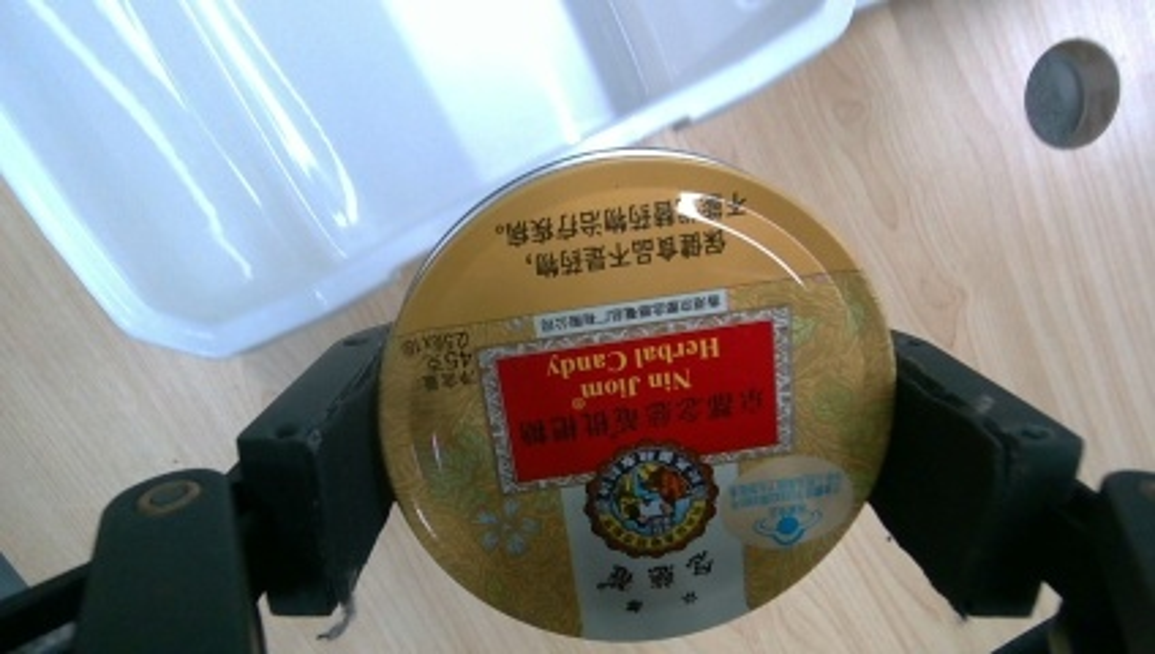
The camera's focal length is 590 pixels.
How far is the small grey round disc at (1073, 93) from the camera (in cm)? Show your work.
Physical span ≈ 4.9 cm
Edges: (1073, 39), (1073, 148)
Span in the image = 148 - 39 = 109 px
Distance = focal length · physical span / span in the image = 590 · 4.9 / 109 = 26.5 cm
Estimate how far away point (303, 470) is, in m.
0.065
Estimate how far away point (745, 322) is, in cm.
7.4
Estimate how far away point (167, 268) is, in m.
0.234
